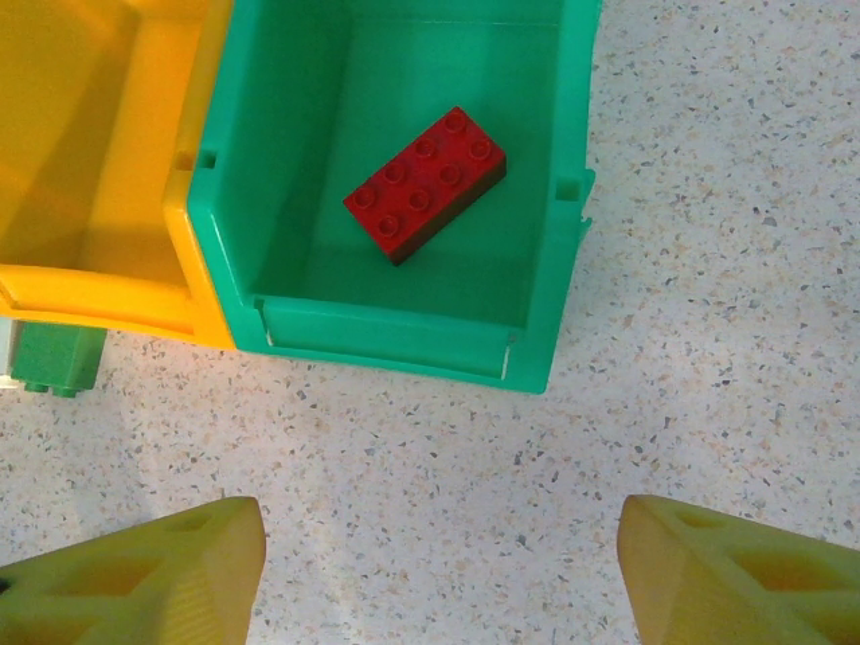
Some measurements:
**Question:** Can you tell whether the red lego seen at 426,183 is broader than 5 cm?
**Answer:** no

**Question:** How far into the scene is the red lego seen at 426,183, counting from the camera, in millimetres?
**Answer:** roughly 218 mm

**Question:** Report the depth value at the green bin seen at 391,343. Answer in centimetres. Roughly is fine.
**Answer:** roughly 19 cm

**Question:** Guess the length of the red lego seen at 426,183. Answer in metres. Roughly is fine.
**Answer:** roughly 0.06 m

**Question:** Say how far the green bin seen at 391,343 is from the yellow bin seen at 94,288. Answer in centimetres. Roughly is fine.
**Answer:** roughly 12 cm

